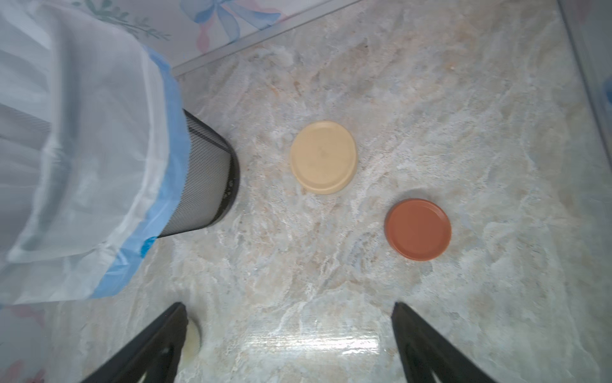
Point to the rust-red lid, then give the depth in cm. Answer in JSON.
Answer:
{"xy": [417, 229], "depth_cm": 30.7}

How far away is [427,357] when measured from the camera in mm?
72

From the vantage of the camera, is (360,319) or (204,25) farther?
(204,25)

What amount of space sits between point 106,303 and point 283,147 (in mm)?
522

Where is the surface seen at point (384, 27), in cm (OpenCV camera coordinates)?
(15.7, -25.9, 36.3)

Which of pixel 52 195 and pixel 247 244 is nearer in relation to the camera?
pixel 52 195

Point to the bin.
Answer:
(212, 172)

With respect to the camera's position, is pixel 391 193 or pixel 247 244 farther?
pixel 247 244

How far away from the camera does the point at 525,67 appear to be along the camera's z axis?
0.990ft

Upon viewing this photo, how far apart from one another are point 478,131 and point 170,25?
560 millimetres

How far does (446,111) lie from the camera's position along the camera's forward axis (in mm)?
324

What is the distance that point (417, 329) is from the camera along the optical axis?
0.254 feet

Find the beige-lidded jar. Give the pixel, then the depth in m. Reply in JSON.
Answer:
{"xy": [324, 157], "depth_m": 0.258}

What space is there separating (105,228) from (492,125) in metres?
0.48

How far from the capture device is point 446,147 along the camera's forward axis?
0.32 m

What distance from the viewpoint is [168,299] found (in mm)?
441

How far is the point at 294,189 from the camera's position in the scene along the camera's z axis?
1.251 feet

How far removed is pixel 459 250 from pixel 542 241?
0.307 feet

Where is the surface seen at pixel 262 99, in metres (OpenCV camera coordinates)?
(-0.059, -0.166, 0.414)

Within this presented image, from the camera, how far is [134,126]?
0.610 feet
